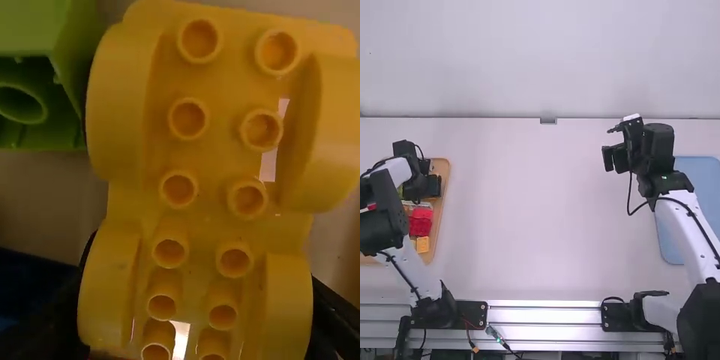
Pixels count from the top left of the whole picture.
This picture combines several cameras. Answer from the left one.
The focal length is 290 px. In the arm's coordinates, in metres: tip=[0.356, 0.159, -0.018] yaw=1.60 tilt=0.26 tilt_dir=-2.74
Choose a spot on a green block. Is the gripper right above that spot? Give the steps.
Green block: at (71, 45)
Going straight down, the gripper lands at: (193, 288)
Error right in the picture ≈ -0.024 m
Error up in the picture ≈ 0.069 m
Picture right, in the arm's axes = (cos(yaw), sin(yaw)) = (cos(1.60), sin(1.60)) = (-0.029, 1.000)
Picture up, in the arm's axes = (-sin(yaw), cos(yaw)) = (-1.000, -0.029)
Move = error right × picture right + error up × picture up = -0.024 × (-0.029, 1.000) + 0.069 × (-1.000, -0.029) = (-0.068, -0.026) m
New position = tip + move = (0.356, 0.159) + (-0.068, -0.026) = (0.288, 0.133) m
Length of the move = √((-0.068)² + (-0.026)²) = 0.073 m
Lined up (within 0.02 m)? 0.073 ≥ 0.02, so no
